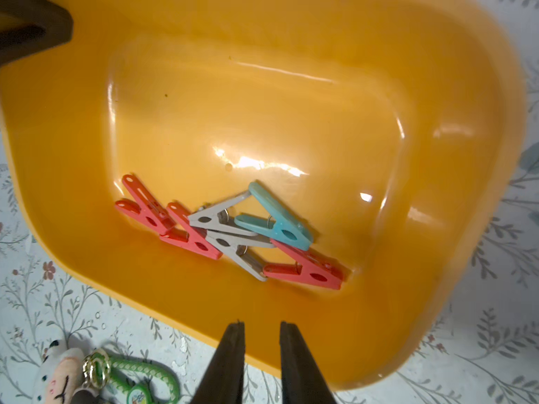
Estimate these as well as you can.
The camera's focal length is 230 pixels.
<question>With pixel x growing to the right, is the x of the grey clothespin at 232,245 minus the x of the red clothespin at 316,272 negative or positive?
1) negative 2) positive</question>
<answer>1) negative</answer>
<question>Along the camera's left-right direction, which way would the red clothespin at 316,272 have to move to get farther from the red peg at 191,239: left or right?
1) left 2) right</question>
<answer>2) right</answer>
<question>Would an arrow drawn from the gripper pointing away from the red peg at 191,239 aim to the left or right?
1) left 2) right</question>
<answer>2) right</answer>
